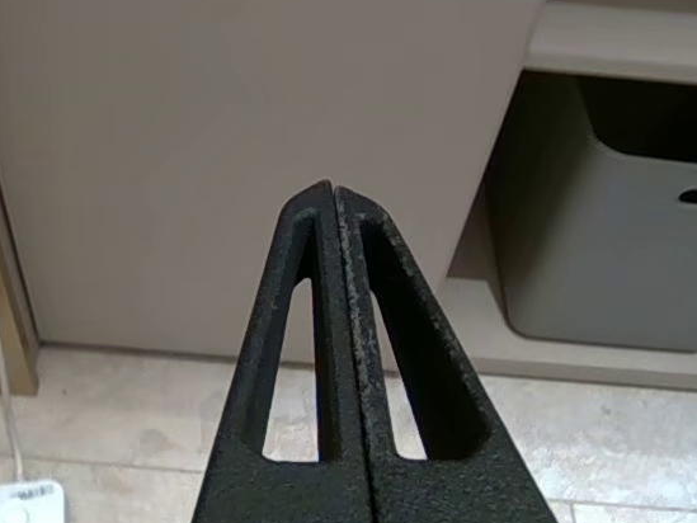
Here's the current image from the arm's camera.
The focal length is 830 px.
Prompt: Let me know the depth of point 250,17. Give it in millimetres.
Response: 578 millimetres

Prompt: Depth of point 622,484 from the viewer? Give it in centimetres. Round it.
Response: 92 centimetres

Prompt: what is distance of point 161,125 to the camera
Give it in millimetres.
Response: 656 millimetres

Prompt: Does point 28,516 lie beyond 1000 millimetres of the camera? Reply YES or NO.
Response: NO

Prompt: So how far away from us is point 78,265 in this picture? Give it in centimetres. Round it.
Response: 80 centimetres

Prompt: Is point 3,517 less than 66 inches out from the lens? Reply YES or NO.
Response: YES

